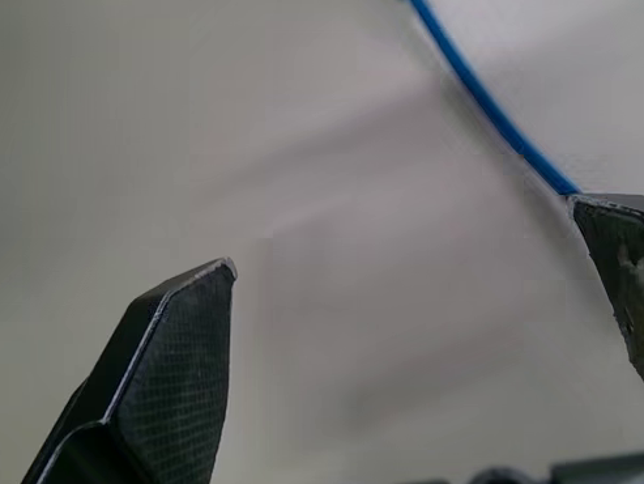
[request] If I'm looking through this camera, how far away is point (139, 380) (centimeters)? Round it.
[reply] I'd say 7 cm.
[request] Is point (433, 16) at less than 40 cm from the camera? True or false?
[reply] True.
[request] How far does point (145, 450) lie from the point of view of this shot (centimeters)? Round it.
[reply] About 7 cm from the camera.
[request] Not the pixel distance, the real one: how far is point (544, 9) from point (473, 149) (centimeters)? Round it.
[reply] Roughly 6 cm in a straight line.
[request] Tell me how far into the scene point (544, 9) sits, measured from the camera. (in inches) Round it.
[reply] 6 in.
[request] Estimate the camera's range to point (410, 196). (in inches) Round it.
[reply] Point (410, 196) sits about 6 in away.
